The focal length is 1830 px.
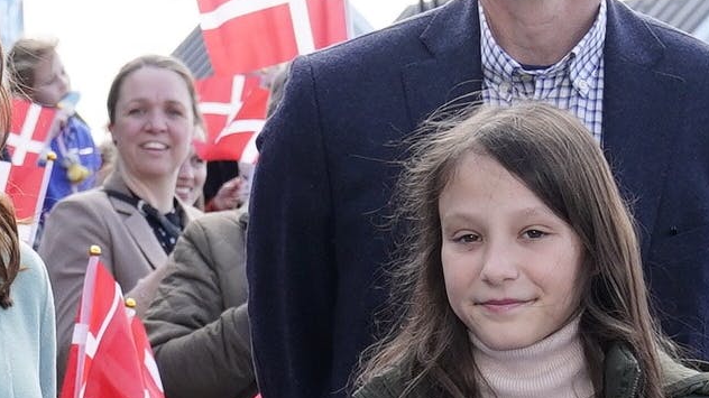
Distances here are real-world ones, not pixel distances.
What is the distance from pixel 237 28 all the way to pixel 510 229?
4516 mm

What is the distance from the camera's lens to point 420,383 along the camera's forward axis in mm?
3173

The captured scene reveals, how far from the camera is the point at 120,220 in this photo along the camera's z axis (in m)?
6.52

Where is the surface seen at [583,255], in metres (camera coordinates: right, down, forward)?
(0.40, 0.10, 3.21)

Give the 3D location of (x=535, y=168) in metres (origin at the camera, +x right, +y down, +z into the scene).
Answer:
(0.32, -0.05, 3.19)

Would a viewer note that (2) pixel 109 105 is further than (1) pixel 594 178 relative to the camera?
Yes

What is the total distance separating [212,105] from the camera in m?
10.1

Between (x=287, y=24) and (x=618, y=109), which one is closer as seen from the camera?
(x=618, y=109)

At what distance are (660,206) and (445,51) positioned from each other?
1.67 ft

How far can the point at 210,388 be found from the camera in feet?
18.7

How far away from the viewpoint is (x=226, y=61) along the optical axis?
25.3ft

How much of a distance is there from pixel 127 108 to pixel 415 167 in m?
3.67

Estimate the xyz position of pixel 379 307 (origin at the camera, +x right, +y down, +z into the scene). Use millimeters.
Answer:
(48, 207, 3486)

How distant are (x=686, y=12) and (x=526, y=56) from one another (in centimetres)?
3502

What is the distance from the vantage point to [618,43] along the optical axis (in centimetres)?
352

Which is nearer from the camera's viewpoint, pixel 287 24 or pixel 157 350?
pixel 157 350

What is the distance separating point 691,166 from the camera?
344 centimetres

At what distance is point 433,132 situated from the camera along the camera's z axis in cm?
345

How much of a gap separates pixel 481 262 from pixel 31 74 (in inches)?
221

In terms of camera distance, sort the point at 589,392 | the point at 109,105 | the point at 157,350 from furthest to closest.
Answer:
the point at 109,105 → the point at 157,350 → the point at 589,392

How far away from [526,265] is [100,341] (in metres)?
2.57

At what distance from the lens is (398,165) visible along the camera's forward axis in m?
3.44

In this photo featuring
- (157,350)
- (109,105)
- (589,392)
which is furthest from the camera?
(109,105)
